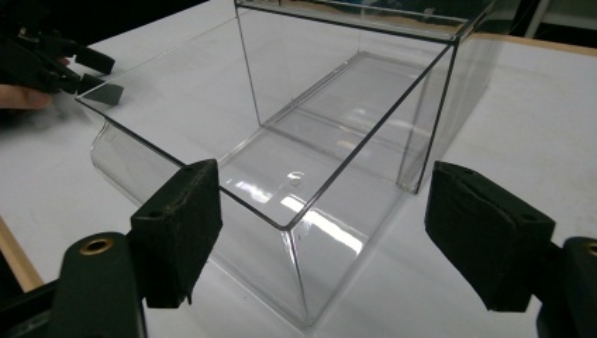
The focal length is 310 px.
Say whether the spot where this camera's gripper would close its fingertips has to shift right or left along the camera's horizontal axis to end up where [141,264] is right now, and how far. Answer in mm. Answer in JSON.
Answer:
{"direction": "left", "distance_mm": 44}

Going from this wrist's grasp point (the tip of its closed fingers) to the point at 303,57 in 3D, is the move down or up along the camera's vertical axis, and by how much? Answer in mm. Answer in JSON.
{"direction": "up", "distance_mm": 90}

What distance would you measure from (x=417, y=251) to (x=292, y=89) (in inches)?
6.43

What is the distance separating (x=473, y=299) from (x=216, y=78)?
0.758 feet

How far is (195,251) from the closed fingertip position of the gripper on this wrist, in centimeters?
5.2

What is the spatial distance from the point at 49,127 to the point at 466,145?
409 millimetres

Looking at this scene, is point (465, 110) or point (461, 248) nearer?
point (461, 248)

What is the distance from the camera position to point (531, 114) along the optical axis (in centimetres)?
27.6

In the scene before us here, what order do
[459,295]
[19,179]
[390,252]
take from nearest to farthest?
[459,295]
[390,252]
[19,179]

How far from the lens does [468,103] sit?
0.25 m

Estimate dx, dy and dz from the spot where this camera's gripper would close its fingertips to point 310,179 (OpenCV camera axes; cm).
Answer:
(0.1, 0.2, 12.7)

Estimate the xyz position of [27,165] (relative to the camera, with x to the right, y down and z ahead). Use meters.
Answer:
(-0.249, -0.003, 0.279)

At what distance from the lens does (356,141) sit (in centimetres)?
26.6

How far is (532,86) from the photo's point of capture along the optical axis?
0.31m

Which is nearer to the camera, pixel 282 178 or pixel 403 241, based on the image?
pixel 403 241

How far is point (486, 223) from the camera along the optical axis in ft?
0.24

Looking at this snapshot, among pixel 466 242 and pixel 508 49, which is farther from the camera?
pixel 508 49

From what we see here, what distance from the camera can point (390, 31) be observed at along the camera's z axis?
0.528 feet

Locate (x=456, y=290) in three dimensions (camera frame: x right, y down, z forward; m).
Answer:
(0.089, 0.068, 0.170)

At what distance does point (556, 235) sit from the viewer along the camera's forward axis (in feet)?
0.62

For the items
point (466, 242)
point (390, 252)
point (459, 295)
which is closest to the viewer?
point (466, 242)

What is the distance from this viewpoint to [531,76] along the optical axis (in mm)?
322

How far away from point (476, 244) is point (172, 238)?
2.89 inches

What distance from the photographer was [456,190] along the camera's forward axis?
8.4 cm

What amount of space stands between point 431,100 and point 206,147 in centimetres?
18.7

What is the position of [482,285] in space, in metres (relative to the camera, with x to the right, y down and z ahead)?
(0.046, 0.029, 0.075)

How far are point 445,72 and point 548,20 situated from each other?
172.6 centimetres
